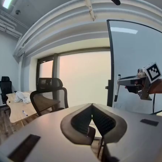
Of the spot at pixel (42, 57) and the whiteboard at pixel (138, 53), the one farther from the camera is the spot at pixel (42, 57).
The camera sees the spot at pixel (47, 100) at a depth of 25.2 in.
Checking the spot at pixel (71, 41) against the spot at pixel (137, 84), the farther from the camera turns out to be the spot at pixel (71, 41).
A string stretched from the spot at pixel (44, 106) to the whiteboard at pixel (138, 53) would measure 42.2 in.
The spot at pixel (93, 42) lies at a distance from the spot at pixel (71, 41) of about 16.0 in.
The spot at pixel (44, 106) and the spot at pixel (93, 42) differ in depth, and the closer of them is the spot at pixel (44, 106).
